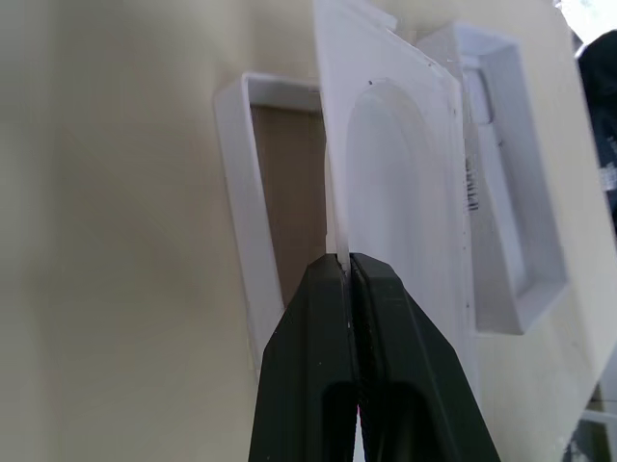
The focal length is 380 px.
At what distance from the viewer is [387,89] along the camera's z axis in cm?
14.7

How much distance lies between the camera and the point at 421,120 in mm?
162

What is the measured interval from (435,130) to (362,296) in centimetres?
11.9

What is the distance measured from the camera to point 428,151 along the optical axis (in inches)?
6.46

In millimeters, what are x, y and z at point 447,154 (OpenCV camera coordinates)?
(64, -36, 174)

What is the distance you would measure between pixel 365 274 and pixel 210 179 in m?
0.079

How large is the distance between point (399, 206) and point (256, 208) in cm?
5.7

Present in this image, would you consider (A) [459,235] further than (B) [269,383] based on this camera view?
Yes

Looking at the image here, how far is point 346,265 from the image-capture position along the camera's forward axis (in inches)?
3.58

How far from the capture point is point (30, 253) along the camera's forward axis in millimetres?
101

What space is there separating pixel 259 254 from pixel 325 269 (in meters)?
0.054

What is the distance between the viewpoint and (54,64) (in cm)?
10.8

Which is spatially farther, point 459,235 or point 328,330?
point 459,235

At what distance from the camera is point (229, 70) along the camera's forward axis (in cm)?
14.6

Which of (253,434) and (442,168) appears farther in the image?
(442,168)

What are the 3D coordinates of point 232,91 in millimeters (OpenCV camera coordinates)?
(-27, -51, 136)

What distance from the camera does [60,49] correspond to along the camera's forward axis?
11.0 cm

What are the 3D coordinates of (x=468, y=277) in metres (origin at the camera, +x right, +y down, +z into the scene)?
(0.078, 0.022, 0.184)

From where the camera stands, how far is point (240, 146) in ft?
0.442

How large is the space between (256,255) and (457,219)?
3.91 inches

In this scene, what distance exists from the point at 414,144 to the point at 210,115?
83 mm
